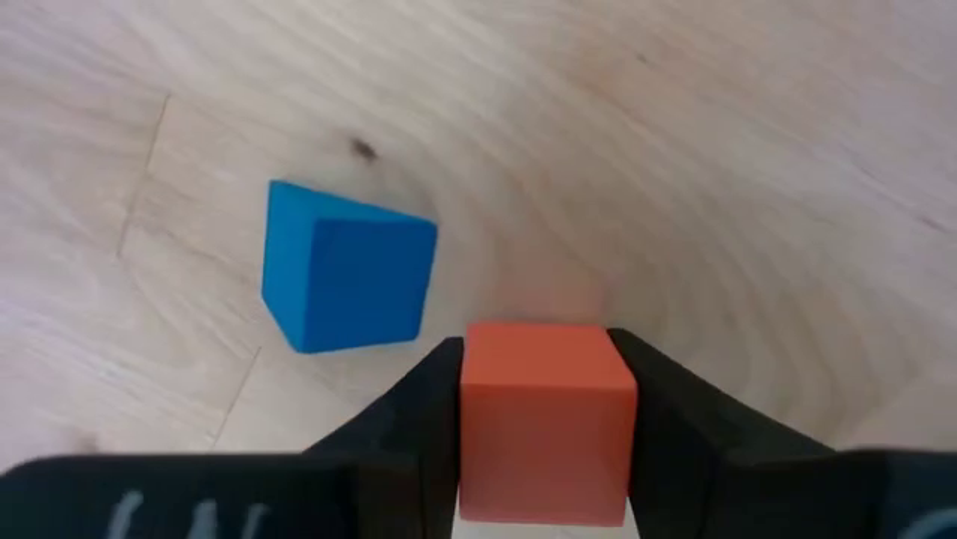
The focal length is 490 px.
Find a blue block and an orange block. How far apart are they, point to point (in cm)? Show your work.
Blue block: pixel (350, 249), depth ≈ 9.0 cm
Orange block: pixel (549, 388), depth ≈ 7.6 cm
Offset in the image plane ≈ 4.2 cm
Depth offset = 9.0 - 7.6 = 1.4 cm
Straight-line distance = √(offset in the image plane² + depth offset²) = √(4.2² + 1.4²) = 4.4 cm
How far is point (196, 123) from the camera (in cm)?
10.1
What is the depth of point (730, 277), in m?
0.093
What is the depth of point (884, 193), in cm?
8.4
